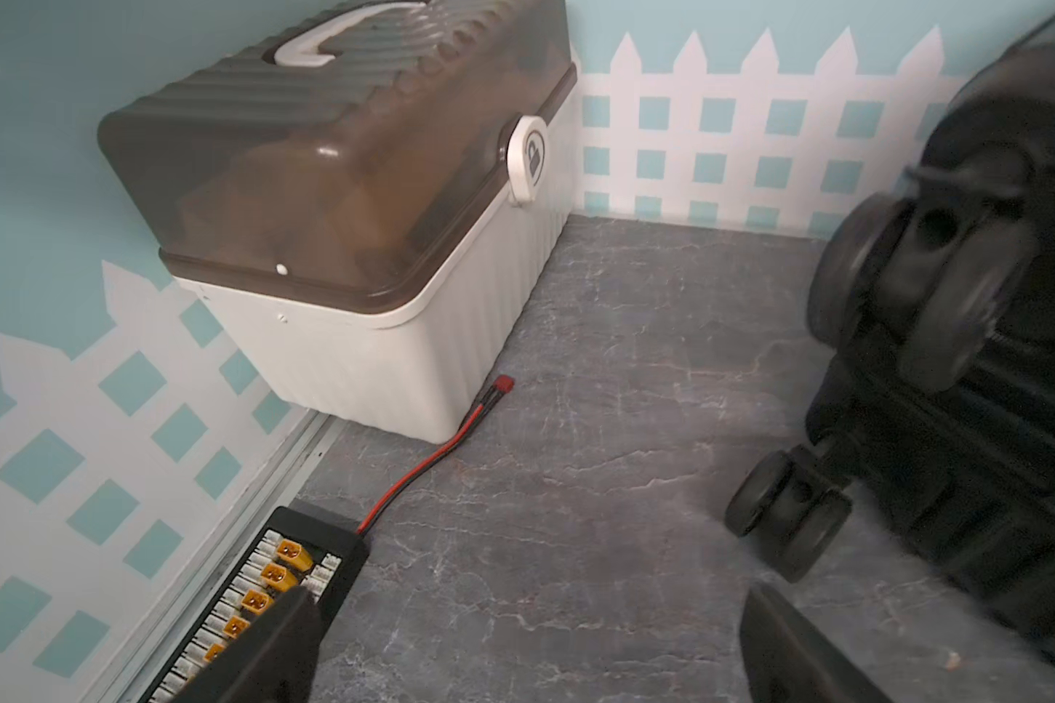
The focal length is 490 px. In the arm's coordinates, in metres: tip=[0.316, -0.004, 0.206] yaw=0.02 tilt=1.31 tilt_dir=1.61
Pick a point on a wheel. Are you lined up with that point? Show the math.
Wheel: pixel (985, 272)
Where the gripper would land if lowered vertically: below the picture
Error right in the picture ≈ 0.139 m
Error up in the picture ≈ 0.084 m
Picture right, in the arm's axes = (cos(yaw), sin(yaw)) = (cos(0.02), sin(0.02)) = (1.000, 0.020)
Picture up, in the arm's axes = (-sin(yaw), cos(yaw)) = (-0.020, 1.000)
Move = error right × picture right + error up × picture up = 0.139 × (1.000, 0.020) + 0.084 × (-0.020, 1.000) = (0.137, 0.087) m
New position = tip + move = (0.316, -0.004) + (0.137, 0.087) = (0.453, 0.083) m
Length of the move = √(0.137² + 0.087²) = 0.162 m
Lined up (within 0.02 m)? 0.162 ≥ 0.02, so no
